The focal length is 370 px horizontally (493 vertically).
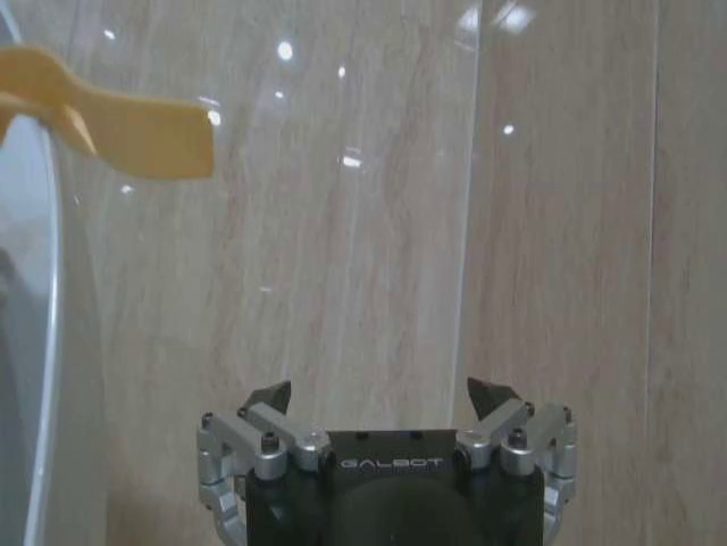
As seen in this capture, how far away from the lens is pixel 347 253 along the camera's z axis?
523 millimetres

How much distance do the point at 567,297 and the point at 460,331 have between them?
18.7 centimetres

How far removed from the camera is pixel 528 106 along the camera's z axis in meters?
0.481

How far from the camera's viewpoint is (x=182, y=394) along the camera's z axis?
449 millimetres

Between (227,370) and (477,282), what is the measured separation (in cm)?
35.8

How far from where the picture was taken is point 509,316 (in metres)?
0.460

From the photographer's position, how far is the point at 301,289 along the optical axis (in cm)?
50.0

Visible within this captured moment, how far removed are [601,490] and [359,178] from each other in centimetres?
40.2

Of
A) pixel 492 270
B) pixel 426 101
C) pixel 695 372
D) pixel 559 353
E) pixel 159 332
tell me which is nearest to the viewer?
pixel 695 372

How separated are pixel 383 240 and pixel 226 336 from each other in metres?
0.239

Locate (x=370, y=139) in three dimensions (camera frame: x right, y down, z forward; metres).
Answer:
(0.004, -0.154, 0.555)

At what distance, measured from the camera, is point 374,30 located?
22.89 inches

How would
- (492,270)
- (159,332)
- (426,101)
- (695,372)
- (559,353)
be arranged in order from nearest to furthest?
(695,372) < (559,353) < (159,332) < (492,270) < (426,101)

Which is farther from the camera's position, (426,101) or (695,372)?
(426,101)

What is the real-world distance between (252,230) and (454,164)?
0.324 metres

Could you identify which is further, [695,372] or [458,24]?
[458,24]

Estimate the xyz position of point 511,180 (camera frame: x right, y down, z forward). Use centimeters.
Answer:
(19.5, -9.6, 49.5)

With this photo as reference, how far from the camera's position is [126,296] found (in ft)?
1.445

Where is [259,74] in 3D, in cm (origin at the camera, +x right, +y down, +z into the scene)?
(-15.6, -21.5, 52.1)

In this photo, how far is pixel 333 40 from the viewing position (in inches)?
21.99

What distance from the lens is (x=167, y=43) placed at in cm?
48.9

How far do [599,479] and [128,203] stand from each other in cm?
56.2

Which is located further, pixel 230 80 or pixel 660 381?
pixel 230 80
